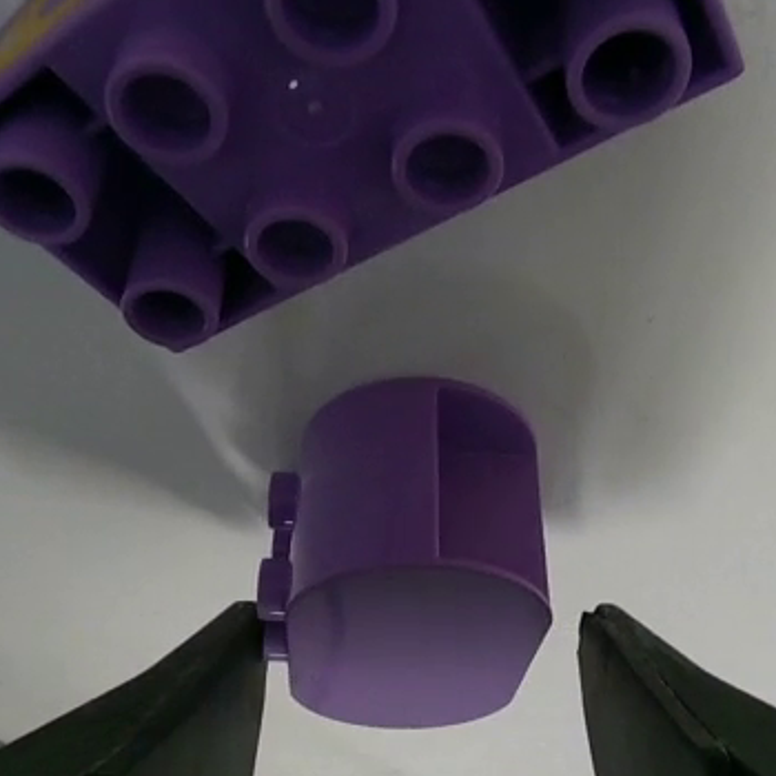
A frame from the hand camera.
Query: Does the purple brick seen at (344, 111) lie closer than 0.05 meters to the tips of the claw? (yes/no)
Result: no
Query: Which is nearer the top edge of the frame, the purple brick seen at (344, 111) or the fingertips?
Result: the purple brick seen at (344, 111)
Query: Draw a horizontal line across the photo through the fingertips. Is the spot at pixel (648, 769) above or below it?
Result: below
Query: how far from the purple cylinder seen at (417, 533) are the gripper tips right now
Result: 3.8 centimeters
